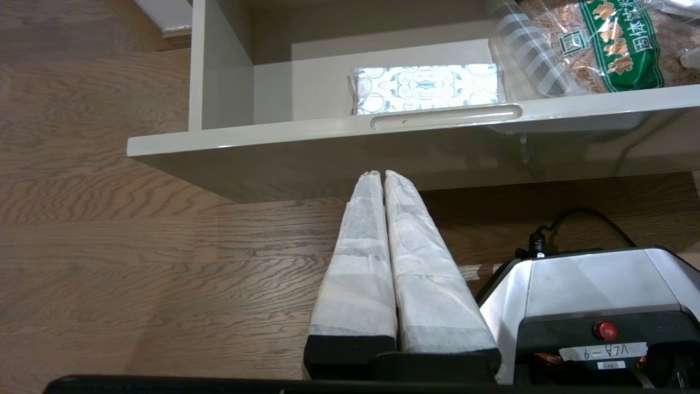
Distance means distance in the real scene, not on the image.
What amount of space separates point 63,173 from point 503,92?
1.18 meters

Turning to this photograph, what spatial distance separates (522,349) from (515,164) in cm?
36.0

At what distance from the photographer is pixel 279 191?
45.8 centimetres

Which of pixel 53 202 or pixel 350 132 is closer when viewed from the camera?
pixel 350 132

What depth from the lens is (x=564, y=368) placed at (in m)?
0.58

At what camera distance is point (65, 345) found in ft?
3.10

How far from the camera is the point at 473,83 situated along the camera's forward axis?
48.4 cm

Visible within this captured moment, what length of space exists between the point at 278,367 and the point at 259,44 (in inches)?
27.50

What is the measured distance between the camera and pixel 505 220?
857mm

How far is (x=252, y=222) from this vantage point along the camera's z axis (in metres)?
0.92

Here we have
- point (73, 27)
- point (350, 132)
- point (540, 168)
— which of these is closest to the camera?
point (350, 132)

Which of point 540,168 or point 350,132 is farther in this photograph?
point 540,168

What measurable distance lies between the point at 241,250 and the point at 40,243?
60.9 cm

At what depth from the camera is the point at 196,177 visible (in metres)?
0.39

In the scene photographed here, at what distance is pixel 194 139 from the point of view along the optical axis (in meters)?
0.32

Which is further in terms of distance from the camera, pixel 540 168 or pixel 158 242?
pixel 158 242

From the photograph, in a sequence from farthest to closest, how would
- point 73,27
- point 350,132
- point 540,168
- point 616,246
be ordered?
point 73,27 > point 616,246 > point 540,168 > point 350,132

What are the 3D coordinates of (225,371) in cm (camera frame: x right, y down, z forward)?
(-30.9, 40.6, 84.7)

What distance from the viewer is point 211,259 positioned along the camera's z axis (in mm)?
910

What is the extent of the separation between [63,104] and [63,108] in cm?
1.5

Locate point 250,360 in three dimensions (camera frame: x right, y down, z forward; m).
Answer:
(-0.247, 0.380, 0.849)

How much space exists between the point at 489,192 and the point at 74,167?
1.15 metres

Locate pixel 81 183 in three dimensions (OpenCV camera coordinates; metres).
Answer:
(-0.780, -0.054, 1.009)
